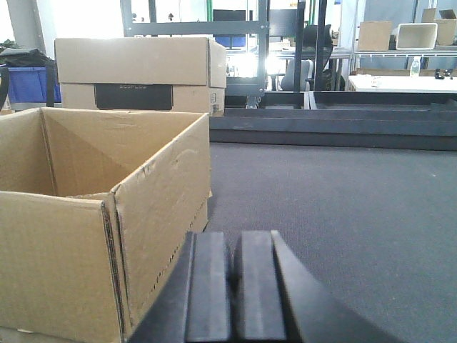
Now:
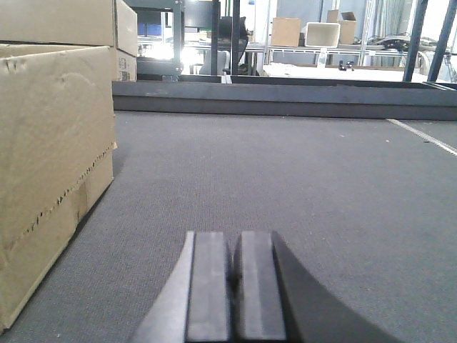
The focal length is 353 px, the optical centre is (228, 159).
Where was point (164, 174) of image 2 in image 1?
[251, 217]
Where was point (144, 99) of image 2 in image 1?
[232, 132]
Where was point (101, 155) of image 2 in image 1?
[200, 207]
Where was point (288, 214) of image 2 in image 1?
[371, 273]
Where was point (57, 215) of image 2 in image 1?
[169, 270]
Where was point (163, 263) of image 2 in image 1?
hidden
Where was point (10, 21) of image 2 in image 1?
[122, 66]
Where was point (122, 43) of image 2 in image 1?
[213, 80]
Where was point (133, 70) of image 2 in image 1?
[222, 100]
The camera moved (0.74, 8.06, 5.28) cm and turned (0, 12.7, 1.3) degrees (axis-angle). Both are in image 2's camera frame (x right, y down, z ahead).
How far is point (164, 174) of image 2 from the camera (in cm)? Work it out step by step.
Same point in image 1: (251, 217)
Lens distortion: small
Without the rotation = (251, 217) rotated by (0, -12.7, -1.3) degrees = (174, 218)
Shift in y = 218 - 174 = 44 px
Pixels from centre = 218 - 159 = 59 px
Depth = (focal length * move down - pixels from centre * move ahead) / shift = (353 * 8.06 - 59 * 5.28) / 44 = (2845.18 - 311.52) / 44 = 2533.66 / 44 = 57.6 cm
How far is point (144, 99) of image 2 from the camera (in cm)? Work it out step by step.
Same point in image 1: (232, 132)
Lens distortion: small
Without the rotation = (232, 132) rotated by (0, -12.7, -1.3) degrees = (152, 132)
Shift in y = 132 - 99 = 33 px
Pixels from centre = 132 - 159 = -27 px
Depth = (focal length * move down - pixels from centre * move ahead) / shift = (353 * 8.06 - (-27) * 5.28) / 33 = (2845.18 - (-142.56)) / 33 = 2987.74 / 33 = 90.5 cm
